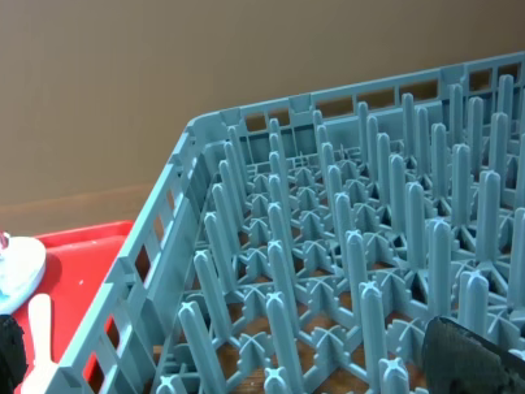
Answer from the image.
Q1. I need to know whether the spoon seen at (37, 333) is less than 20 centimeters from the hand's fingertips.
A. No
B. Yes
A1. A. No

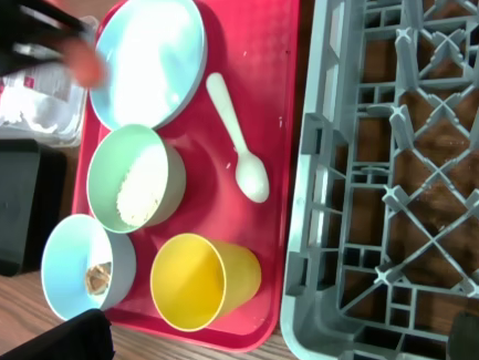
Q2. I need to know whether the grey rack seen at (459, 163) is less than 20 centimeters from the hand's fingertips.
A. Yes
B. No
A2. B. No

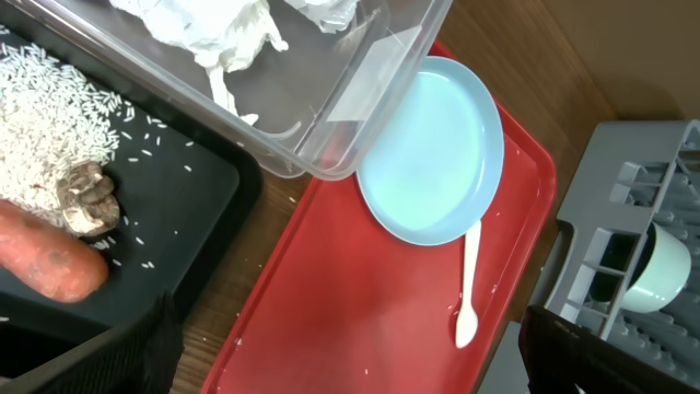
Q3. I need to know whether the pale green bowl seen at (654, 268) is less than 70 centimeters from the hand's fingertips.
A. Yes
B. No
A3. A. Yes

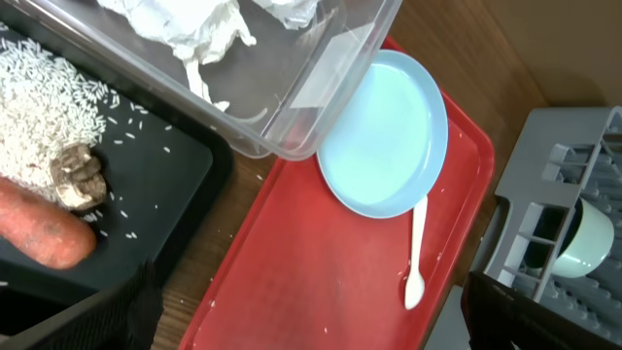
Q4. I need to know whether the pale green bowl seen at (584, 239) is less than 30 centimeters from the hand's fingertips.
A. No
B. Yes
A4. A. No

